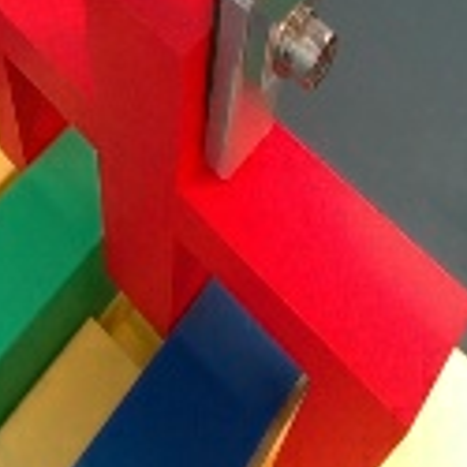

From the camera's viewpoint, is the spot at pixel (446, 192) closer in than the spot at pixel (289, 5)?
no
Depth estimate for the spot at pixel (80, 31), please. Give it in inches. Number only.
6.2
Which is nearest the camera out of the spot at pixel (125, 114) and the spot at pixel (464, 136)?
spot at pixel (125, 114)
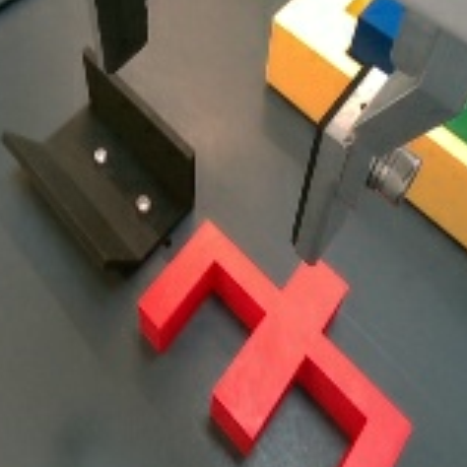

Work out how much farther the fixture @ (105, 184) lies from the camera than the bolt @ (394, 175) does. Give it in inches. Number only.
9.1
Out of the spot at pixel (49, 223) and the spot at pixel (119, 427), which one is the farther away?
spot at pixel (49, 223)
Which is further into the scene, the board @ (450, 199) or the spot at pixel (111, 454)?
board @ (450, 199)
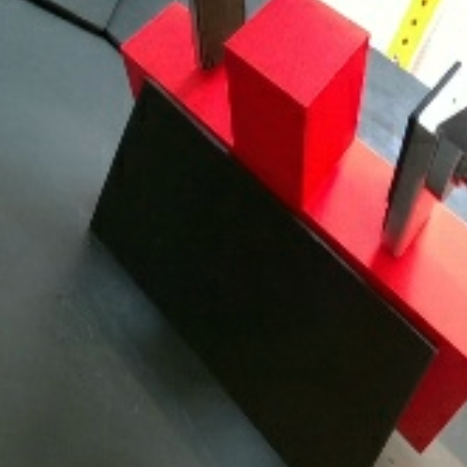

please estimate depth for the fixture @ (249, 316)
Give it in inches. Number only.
5.6
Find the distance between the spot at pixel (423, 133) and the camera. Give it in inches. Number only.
3.8
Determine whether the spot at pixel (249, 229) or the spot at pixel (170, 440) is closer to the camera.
spot at pixel (170, 440)
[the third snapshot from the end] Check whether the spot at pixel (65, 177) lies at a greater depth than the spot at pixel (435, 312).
yes
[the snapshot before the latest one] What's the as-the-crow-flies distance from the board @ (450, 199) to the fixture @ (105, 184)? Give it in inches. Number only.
10.0
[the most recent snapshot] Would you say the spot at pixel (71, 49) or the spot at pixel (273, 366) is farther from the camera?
spot at pixel (71, 49)
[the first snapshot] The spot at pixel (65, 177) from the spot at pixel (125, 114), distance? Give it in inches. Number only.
3.0
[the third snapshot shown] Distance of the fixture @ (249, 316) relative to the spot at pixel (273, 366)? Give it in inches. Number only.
0.6
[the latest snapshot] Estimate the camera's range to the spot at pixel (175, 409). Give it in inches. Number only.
5.0
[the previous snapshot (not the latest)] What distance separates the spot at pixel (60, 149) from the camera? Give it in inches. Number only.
14.2
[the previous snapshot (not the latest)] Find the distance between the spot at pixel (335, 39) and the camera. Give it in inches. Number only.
14.6
